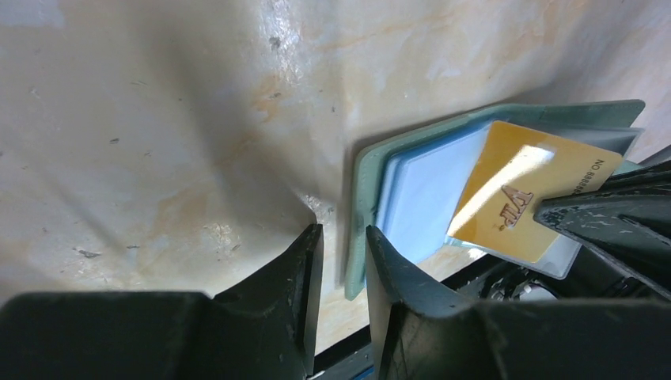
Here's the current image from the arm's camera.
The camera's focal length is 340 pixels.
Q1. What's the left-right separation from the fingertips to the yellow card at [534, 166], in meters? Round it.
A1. right: 0.09 m

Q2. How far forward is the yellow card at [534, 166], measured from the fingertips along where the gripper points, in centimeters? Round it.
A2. 3 cm

